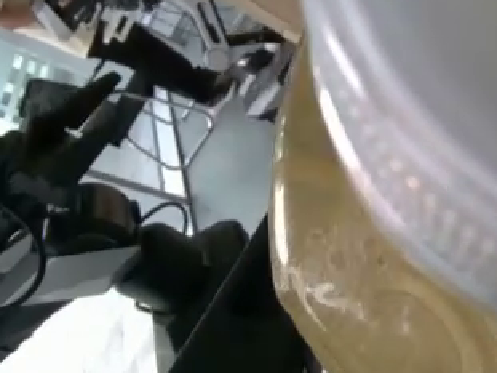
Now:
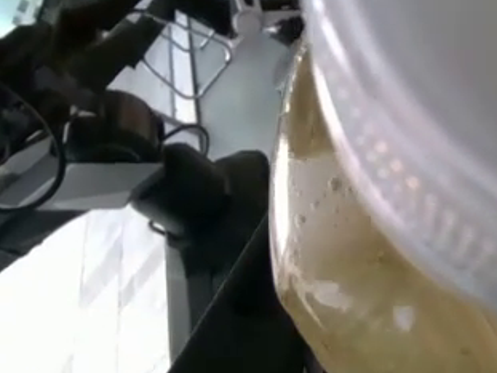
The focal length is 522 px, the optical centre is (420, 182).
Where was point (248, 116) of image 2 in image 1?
[234, 181]
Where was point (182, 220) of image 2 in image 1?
[166, 296]
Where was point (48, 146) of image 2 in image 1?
[29, 243]
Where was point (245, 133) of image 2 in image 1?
[230, 199]
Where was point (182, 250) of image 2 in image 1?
[168, 325]
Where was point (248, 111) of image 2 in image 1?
[233, 176]
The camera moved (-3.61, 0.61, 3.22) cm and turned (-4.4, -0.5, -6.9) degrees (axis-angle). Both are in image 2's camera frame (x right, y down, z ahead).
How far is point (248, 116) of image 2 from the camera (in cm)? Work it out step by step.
Same point in image 1: (234, 181)
Lens distortion: small
Corrected for the turn = (234, 181) rotated by (4.4, 0.5, 6.9) degrees = (242, 119)
Disparity in x = 242 - 248 = -6 px, too small to triangulate
Depth by eye ≈ 235.4 cm
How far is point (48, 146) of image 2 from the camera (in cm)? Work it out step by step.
Same point in image 1: (29, 243)
Lens distortion: too large to triangulate
Depth by eye ≈ 41.3 cm
